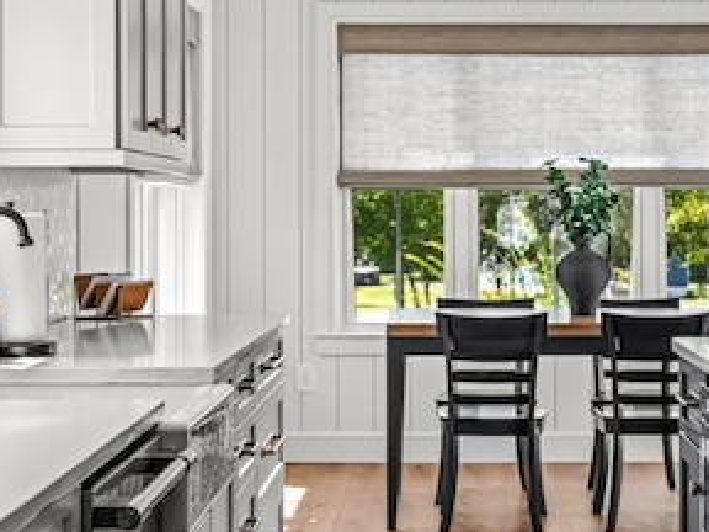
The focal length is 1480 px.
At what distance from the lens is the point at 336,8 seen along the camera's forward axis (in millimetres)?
7172

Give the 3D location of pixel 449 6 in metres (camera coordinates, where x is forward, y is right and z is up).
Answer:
(7.14, 0.46, 1.26)

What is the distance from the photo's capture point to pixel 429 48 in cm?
717

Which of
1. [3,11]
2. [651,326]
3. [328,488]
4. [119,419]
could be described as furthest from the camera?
[328,488]

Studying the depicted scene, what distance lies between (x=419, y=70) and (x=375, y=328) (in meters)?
1.29

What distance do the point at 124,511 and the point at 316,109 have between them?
5211 millimetres

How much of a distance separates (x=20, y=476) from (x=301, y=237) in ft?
17.5

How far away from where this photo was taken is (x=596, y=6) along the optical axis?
709 centimetres

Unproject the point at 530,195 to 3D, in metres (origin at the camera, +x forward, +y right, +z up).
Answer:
(7.28, 0.87, 0.35)

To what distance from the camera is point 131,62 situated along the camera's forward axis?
3.96 metres

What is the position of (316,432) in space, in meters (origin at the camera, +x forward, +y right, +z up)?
(7.31, -0.18, -0.82)

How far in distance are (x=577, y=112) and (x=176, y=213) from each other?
200 centimetres

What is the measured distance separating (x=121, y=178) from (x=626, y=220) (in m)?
2.94

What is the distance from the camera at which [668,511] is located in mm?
6036

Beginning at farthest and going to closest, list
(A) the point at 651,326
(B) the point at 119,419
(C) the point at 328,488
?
(C) the point at 328,488, (A) the point at 651,326, (B) the point at 119,419

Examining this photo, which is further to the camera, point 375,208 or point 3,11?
point 375,208

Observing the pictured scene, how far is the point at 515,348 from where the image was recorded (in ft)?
18.5

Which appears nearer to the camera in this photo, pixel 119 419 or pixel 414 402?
pixel 119 419

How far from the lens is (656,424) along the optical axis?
18.6 feet

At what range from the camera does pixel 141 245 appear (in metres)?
6.15

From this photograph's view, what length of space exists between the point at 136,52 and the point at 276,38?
3.24 metres

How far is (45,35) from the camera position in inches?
149
